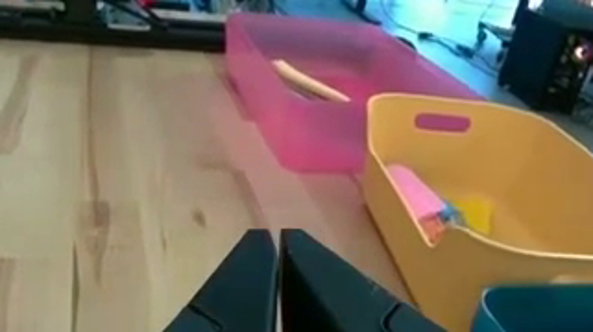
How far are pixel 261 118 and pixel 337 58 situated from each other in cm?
20.4

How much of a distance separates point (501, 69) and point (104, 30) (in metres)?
3.389

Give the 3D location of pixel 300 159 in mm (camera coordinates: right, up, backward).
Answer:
(2, 5, -495)

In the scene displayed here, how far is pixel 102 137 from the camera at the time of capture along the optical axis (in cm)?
49.0

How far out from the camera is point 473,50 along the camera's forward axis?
4.186 m

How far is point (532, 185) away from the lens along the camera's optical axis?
471 mm

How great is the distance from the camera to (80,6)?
67.8cm

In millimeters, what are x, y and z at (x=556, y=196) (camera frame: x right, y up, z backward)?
(181, -21, -445)

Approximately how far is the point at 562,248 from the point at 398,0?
483.8 centimetres

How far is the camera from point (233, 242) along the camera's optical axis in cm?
39.4

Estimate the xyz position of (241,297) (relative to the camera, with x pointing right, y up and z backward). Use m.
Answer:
(-0.007, -0.017, -0.077)

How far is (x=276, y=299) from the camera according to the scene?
81 mm

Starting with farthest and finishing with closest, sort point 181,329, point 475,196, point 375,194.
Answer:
point 475,196, point 375,194, point 181,329

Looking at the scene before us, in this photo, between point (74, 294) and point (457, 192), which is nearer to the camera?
point (74, 294)

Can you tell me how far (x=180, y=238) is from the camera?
1.269ft

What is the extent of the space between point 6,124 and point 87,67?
0.168 m

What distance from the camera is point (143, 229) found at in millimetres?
386

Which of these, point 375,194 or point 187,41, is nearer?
point 375,194

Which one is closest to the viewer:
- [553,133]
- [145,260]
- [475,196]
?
[145,260]

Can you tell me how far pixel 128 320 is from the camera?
31.3 centimetres

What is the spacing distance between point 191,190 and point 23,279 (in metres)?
0.148

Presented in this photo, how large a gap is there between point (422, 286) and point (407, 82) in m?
0.355
